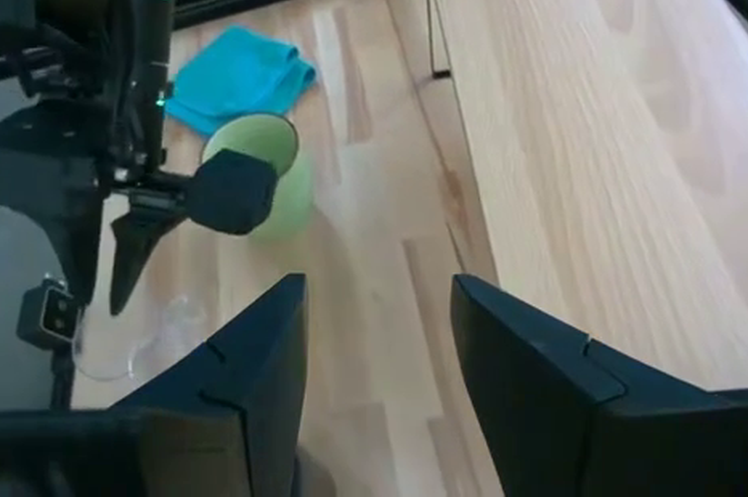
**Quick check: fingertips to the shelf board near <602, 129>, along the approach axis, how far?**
9.2 inches.

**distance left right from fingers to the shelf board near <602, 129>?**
Right 6.1 inches.

